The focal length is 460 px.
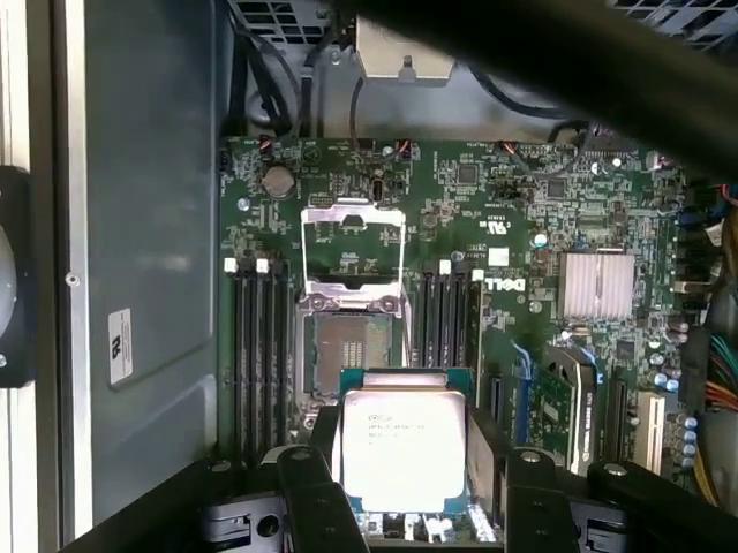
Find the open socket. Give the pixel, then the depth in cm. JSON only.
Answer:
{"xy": [346, 351], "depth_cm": 30.2}

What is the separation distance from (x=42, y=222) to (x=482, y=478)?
0.530 feet

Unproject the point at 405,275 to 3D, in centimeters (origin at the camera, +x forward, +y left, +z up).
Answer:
(30.1, -2.3, 0.4)

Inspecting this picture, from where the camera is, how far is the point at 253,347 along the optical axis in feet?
0.988

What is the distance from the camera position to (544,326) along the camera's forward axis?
0.302 m

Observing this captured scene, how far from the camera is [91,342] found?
15.9cm

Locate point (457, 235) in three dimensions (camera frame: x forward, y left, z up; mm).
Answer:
(299, -57, 30)

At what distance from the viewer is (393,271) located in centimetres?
30.1

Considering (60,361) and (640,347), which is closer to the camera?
(60,361)

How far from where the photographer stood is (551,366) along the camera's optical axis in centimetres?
27.0

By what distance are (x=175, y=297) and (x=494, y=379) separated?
0.658 feet

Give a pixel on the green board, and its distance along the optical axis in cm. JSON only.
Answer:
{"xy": [461, 230], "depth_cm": 29.8}

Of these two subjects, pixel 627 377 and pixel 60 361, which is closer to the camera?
pixel 60 361

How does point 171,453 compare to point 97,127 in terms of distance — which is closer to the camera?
point 97,127

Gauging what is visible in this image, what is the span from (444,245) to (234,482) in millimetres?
223

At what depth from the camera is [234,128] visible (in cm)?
30.7

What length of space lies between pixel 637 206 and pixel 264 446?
0.966 feet

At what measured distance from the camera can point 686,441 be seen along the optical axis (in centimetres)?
29.9

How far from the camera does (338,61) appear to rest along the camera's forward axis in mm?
306
